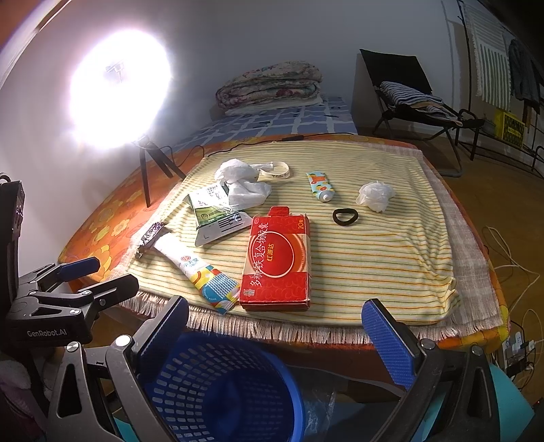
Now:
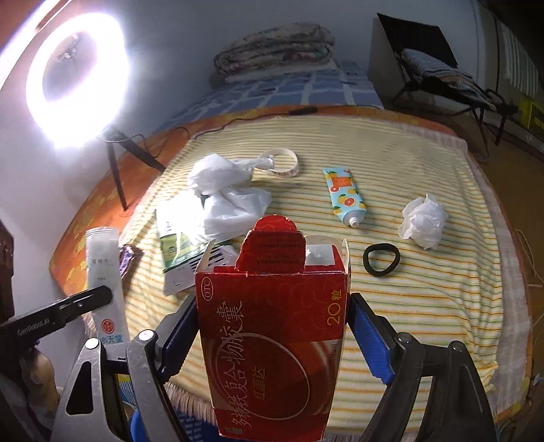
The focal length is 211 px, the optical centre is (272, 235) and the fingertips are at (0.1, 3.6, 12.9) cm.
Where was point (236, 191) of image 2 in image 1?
[249, 181]
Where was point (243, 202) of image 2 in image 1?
[254, 186]
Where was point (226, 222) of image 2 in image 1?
[244, 197]
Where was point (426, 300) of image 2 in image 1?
[380, 237]
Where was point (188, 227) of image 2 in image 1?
[215, 203]
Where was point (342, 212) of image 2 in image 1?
[318, 193]
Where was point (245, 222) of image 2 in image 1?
[257, 197]
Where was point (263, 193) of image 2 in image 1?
[267, 184]
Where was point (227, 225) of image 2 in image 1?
[245, 199]
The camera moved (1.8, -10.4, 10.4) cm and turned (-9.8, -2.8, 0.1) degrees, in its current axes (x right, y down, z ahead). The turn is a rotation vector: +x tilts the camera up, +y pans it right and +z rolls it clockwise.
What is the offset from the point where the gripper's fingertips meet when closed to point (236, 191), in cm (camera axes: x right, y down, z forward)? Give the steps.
Same point in image 1: (249, 181)
Lens distortion: small
With the camera's turn undone = (249, 181) rotated by (9.8, 2.8, -0.1) degrees = (258, 141)
Parallax in y = 141 - 191 = -50 px
Pixels from centre = 141 - 235 = -94 px
Depth = (focal length * move down - pixels from centre * move ahead) / parallax = (211 * (-10.4) - (-94) * 10.4) / (-50) = (-2194.4 - (-977.6)) / (-50) = -1216.8 / (-50) = 24.3 cm
Right of the camera: about -4.3 cm
Down from the camera: about -5.3 cm
Offset = (right, down, depth) - fingertips = (-4.3, -5.3, 24.3) - (0.1, 3.6, 12.9) = (-4.4, -8.9, 11.4) cm
Would closing now pinch that exact spot? no
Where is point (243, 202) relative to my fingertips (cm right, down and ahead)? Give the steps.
Same point in image 1: (254, 186)
Lens distortion: small
With the camera's turn undone = (254, 186) rotated by (9.8, 2.8, -0.1) degrees = (264, 146)
Parallax in y = 146 - 202 = -56 px
Pixels from centre = 146 - 235 = -89 px
Depth = (focal length * move down - pixels from centre * move ahead) / parallax = (211 * (-10.4) - (-89) * 10.4) / (-56) = (-2194.4 - (-925.6)) / (-56) = -1268.8 / (-56) = 22.7 cm
Right of the camera = (x - centre x) * depth / focal length = (243 - 272) * 22.7 / 211 = -3.1 cm
Down from the camera = (y - centre y) * depth / focal length = (202 - 235) * 22.7 / 211 = -3.6 cm
Offset = (right, down, depth) - fingertips = (-3.1, -3.6, 22.7) - (0.1, 3.6, 12.9) = (-3.2, -7.2, 9.8) cm
Would closing now pinch that exact spot? no
